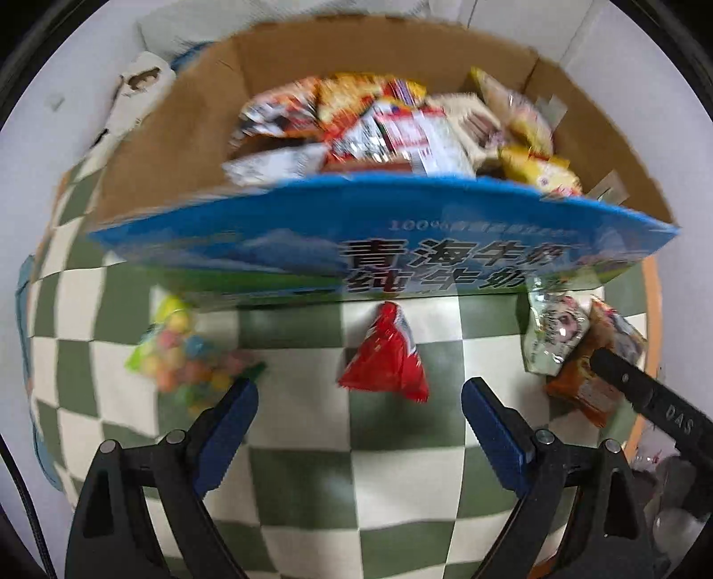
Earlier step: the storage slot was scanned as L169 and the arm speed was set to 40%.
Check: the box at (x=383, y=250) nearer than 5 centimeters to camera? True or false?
false
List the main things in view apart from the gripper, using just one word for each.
Box, packets, tablecloth
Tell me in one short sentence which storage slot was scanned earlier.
The storage slot scanned was L169.
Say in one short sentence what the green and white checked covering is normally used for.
It is normally used to cover and protect a table.
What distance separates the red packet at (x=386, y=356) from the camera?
around 15.0 centimeters
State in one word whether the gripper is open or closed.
Open
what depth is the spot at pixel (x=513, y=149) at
around 15.8 centimeters
